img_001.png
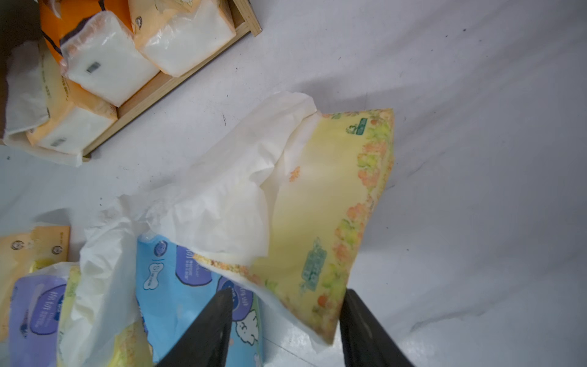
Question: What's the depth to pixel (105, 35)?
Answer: roughly 191 millimetres

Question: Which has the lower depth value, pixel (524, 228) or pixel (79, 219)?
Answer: pixel (524, 228)

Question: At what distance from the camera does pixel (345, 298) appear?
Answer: roughly 89 millimetres

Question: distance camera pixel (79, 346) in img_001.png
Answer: roughly 174 millimetres

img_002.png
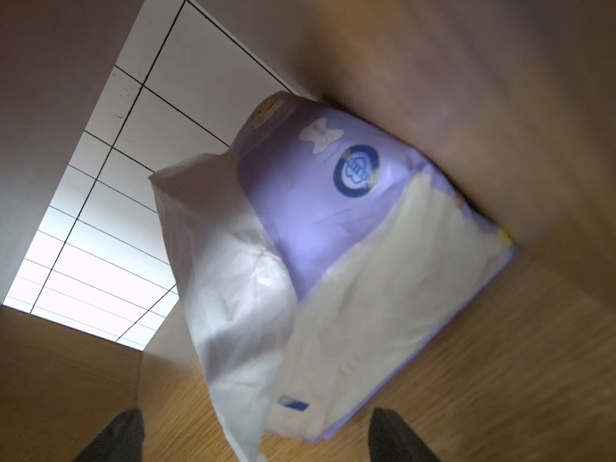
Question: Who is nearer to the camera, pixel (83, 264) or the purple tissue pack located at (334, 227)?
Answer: the purple tissue pack located at (334, 227)

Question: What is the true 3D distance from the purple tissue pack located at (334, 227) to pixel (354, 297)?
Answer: roughly 26 millimetres

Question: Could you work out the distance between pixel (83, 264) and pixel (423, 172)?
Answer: roughly 492 millimetres

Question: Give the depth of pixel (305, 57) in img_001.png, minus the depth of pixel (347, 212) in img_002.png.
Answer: 90 millimetres

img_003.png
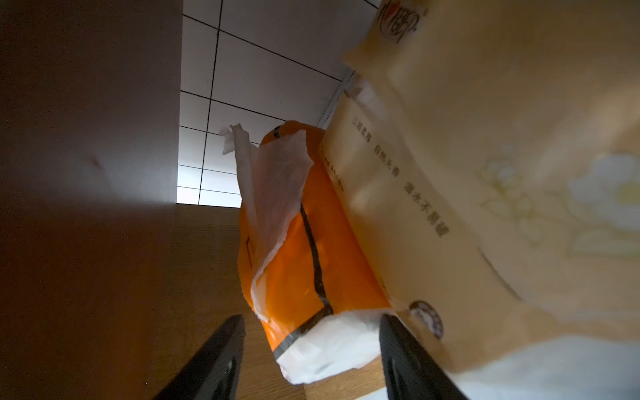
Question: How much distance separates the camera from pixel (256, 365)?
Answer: roughly 232 millimetres

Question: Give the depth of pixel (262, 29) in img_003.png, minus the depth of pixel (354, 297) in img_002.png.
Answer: 128 millimetres

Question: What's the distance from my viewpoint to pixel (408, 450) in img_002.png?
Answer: roughly 79 millimetres

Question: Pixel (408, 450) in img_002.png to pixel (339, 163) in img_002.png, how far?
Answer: roughly 81 millimetres

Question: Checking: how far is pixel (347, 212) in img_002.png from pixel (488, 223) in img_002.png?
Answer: roughly 53 millimetres

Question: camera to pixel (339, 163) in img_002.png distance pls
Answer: roughly 121 millimetres

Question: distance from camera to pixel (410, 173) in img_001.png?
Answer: roughly 163 millimetres

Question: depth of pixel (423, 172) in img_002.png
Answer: roughly 120 millimetres

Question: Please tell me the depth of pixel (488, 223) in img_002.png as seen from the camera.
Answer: roughly 132 millimetres

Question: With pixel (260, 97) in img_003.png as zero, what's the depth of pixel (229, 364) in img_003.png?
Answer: roughly -240 millimetres

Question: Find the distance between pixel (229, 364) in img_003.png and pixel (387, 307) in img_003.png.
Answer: roughly 64 millimetres

